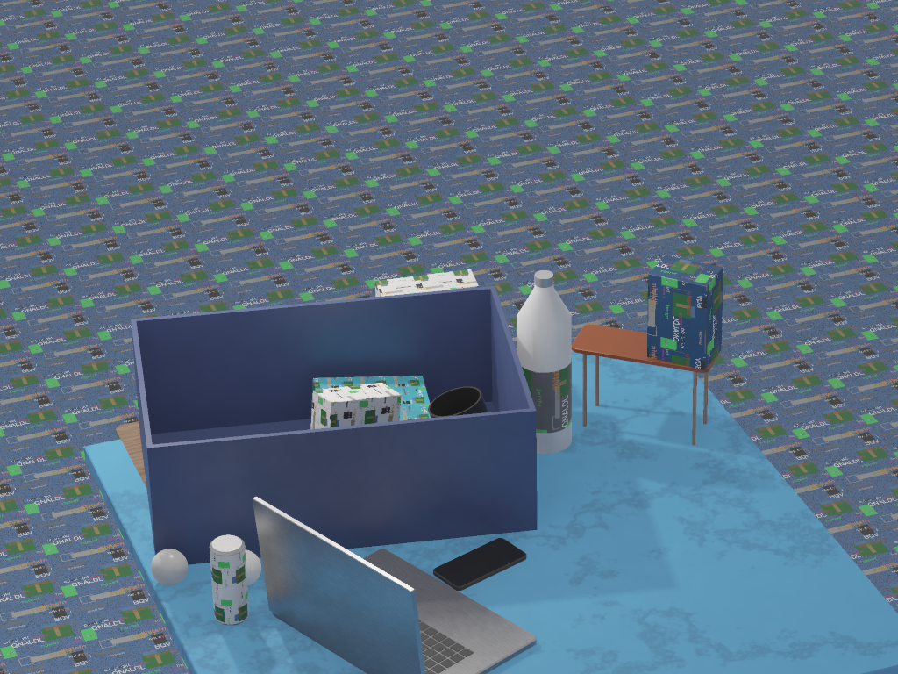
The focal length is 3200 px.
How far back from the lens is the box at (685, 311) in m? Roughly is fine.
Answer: 5.1
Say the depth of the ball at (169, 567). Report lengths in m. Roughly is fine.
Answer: 4.9
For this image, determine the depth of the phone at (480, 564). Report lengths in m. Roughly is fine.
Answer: 4.9
